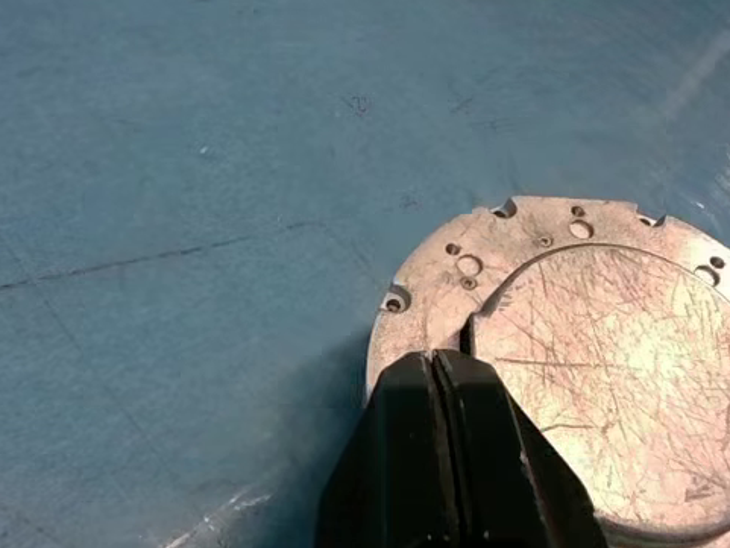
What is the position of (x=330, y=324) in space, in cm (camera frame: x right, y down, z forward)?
(-0.9, 1.3, 15.3)

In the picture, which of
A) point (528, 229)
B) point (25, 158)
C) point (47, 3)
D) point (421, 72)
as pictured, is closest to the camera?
point (528, 229)

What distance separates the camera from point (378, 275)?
0.552ft

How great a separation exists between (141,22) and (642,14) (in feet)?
1.059

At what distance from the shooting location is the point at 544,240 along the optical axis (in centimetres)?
12.6

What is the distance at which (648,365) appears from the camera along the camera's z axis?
10.7 cm

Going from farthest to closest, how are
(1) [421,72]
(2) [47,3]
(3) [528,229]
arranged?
(1) [421,72] > (2) [47,3] > (3) [528,229]

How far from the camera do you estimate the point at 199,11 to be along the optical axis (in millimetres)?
219

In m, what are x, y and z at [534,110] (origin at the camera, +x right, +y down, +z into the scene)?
(0.073, -0.070, 0.252)

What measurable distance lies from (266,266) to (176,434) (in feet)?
0.169

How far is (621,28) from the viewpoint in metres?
0.354

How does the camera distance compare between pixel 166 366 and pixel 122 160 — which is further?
pixel 122 160

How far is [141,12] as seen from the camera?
0.209 metres

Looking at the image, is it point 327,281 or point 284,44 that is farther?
point 284,44

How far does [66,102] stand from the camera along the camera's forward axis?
0.563 feet

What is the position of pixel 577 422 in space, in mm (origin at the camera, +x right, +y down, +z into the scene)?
(36, 25, 98)

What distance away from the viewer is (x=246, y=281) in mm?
153

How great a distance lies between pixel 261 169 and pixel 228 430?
0.084 meters

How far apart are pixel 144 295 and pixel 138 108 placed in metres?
0.069

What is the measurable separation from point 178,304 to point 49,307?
0.028 m

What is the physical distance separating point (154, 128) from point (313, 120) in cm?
5.1

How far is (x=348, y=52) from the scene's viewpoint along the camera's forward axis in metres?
0.228

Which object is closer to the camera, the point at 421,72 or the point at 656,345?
the point at 656,345
